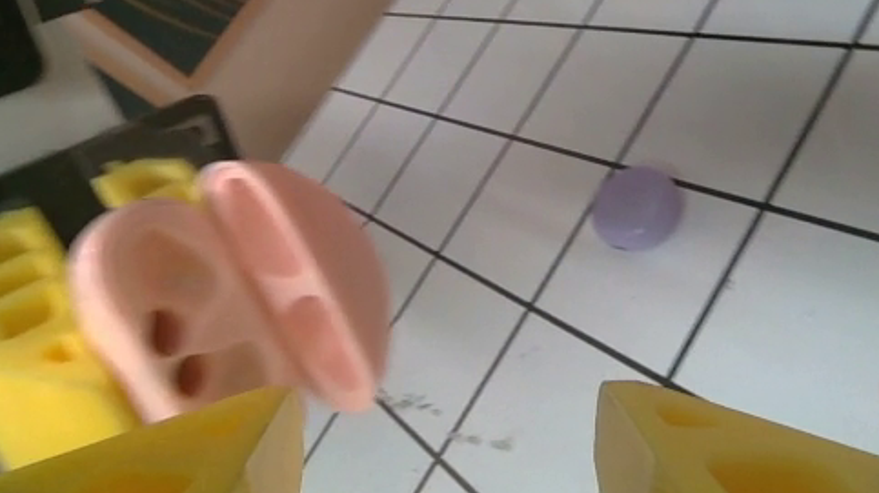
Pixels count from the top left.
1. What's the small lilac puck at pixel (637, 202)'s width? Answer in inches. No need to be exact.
A gripper closing on the small lilac puck at pixel (637, 202) needs an opening of about 2 in.
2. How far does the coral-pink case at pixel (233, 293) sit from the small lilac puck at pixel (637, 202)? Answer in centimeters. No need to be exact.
Between the small lilac puck at pixel (637, 202) and the coral-pink case at pixel (233, 293), the distance is 30 cm.
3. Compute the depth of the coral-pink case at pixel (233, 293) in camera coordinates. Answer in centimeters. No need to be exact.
The camera is separated from the coral-pink case at pixel (233, 293) by 13 cm.
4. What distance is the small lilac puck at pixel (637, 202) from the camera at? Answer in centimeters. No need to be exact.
The depth of the small lilac puck at pixel (637, 202) is 39 cm.
